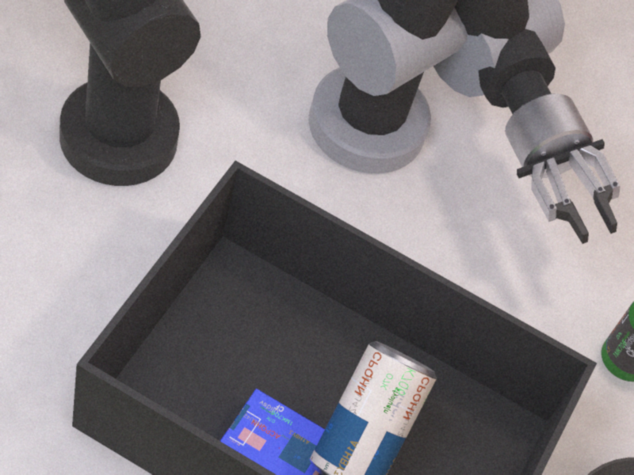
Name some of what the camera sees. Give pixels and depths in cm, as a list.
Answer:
- can (373, 414): 119.1 cm

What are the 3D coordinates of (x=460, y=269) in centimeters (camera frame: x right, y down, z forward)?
(14.7, 3.3, 143.1)

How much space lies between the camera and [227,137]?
147.2 cm

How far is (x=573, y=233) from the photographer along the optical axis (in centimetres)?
148.3

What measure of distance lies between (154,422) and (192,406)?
0.406 ft

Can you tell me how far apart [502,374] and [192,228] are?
326mm

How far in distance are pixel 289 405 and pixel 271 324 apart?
8.8cm

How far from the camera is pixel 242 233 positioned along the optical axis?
1378 mm

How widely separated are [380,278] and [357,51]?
22.5 cm

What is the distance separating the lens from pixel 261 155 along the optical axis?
4.811 feet

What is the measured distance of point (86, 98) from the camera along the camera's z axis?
137.9 cm

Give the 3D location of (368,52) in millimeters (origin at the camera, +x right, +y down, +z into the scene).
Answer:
(49, -178, 1347)

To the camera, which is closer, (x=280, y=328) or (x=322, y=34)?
(x=280, y=328)

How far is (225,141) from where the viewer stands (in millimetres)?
1468

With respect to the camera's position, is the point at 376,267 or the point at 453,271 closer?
the point at 376,267

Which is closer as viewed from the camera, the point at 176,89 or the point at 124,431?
the point at 124,431

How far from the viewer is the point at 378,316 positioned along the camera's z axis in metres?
1.363

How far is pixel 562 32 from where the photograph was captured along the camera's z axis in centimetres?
143.0
